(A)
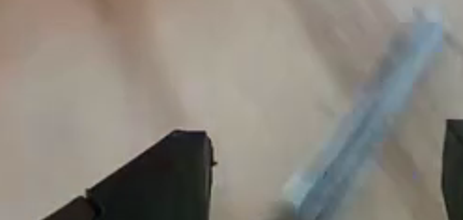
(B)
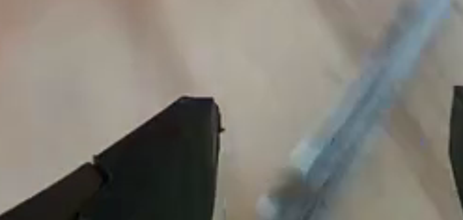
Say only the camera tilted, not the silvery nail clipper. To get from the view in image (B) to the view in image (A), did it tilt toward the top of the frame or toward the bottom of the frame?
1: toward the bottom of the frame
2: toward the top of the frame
2
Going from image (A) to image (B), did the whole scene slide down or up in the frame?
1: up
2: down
1
